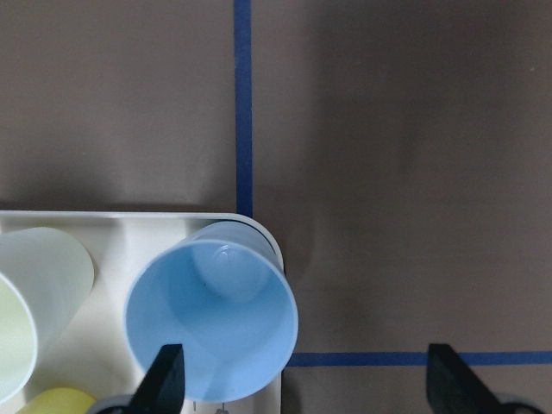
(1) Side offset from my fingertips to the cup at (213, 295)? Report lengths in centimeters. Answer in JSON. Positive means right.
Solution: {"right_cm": -5.5}
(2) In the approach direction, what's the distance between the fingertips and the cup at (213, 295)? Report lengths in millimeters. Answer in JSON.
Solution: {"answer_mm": 96}
